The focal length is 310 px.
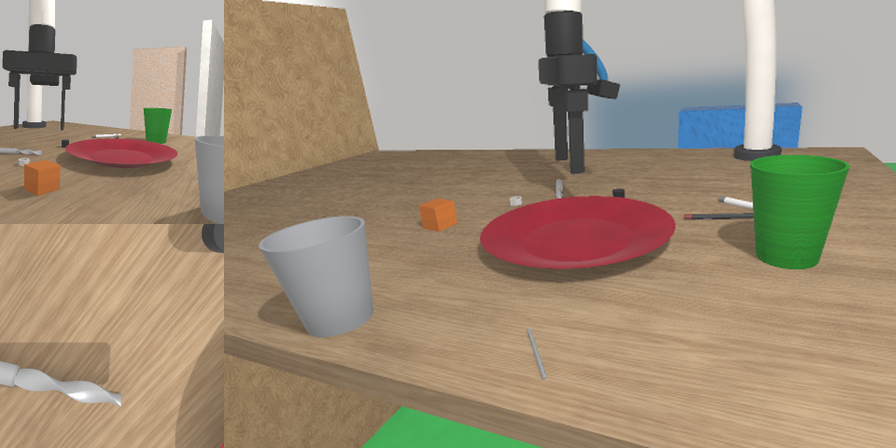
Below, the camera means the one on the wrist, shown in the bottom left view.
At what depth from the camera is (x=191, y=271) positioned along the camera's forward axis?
155mm

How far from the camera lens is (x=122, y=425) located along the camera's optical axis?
180 mm

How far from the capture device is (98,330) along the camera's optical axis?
163 millimetres

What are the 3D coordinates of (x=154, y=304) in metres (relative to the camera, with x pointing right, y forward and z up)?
(0.022, 0.160, 0.016)

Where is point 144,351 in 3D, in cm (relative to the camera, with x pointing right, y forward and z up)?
(1.7, 16.7, -0.8)

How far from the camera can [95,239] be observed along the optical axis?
0.493 feet

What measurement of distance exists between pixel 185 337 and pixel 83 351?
0.179 ft

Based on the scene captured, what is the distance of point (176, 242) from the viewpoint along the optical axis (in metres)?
0.151

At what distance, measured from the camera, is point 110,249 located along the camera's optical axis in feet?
0.497

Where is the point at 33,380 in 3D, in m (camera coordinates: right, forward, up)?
(-0.041, 0.162, -0.023)

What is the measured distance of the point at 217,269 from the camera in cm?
15.5

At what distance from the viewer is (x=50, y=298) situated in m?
0.158

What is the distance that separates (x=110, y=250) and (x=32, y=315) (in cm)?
5.2

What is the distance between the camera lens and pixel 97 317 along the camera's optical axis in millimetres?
161
